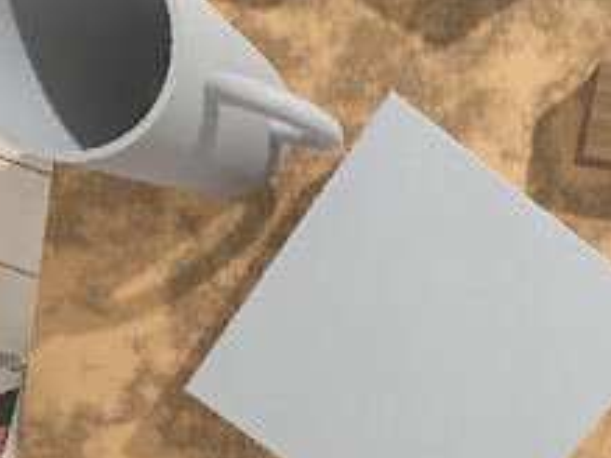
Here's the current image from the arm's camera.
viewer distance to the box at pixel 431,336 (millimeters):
239
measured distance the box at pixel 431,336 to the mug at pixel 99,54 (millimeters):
176
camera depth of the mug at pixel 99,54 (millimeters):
280
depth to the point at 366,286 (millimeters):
248
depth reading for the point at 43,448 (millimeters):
336
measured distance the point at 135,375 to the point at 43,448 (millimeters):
67
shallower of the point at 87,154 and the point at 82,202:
point at 87,154
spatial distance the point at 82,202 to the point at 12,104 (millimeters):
107
